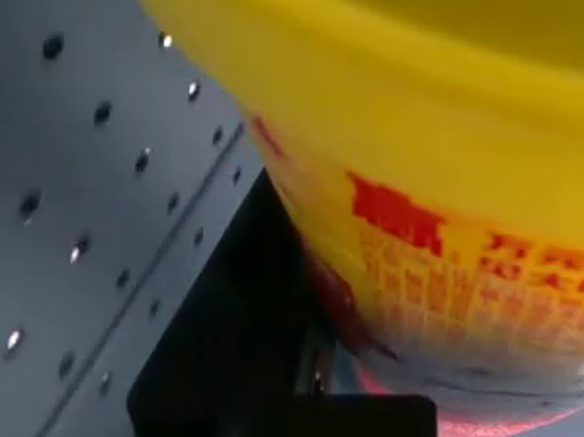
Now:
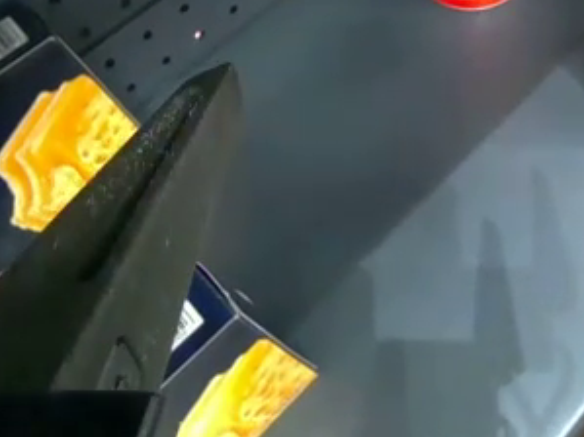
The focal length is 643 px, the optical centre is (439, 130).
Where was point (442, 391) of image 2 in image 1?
out of view
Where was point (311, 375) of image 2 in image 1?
out of view
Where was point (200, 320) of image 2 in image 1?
out of view
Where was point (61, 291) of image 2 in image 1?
on the gripper
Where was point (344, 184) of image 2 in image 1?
out of view
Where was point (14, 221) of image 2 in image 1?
out of view
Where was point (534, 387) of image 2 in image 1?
out of view
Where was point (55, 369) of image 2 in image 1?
on the gripper
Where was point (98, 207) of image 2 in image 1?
on the gripper
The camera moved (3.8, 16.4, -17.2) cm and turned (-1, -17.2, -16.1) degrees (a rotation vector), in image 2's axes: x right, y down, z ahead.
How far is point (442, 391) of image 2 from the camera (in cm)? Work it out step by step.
In image 1: out of view, so can't triangulate
Depth ~ 28.0 cm
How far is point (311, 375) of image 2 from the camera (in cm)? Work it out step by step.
In image 1: out of view, so can't triangulate
Depth ~ 27.9 cm
